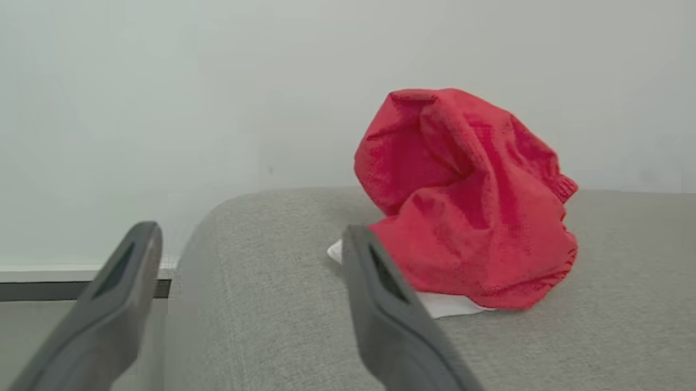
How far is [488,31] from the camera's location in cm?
73.6

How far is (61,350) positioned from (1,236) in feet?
2.43

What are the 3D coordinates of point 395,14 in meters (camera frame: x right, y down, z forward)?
(0.062, -0.255, 0.676)

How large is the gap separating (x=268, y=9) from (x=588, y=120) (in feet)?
1.96

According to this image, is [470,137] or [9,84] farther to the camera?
[9,84]

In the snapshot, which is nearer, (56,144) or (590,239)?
(590,239)

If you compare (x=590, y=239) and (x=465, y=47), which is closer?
(x=590, y=239)

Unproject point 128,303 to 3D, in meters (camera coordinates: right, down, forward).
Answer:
(-0.040, 0.020, 0.077)

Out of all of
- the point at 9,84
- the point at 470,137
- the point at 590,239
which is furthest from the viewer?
the point at 9,84

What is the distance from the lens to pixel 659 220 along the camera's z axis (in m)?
0.51

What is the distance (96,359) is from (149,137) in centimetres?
62.9

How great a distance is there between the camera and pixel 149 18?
0.56m

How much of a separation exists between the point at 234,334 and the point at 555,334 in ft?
0.69

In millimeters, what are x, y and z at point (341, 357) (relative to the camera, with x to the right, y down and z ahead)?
(-5, 100, 284)

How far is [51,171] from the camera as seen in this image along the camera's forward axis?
605 millimetres

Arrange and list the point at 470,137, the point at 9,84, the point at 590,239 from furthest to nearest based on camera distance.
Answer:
the point at 9,84
the point at 590,239
the point at 470,137

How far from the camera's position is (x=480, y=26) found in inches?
28.67

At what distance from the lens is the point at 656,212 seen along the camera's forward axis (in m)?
0.54

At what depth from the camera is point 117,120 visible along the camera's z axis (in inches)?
23.91

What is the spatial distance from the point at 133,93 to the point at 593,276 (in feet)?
1.85

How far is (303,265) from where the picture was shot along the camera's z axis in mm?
360

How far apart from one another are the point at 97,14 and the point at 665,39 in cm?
88.0

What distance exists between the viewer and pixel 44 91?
1.824 feet
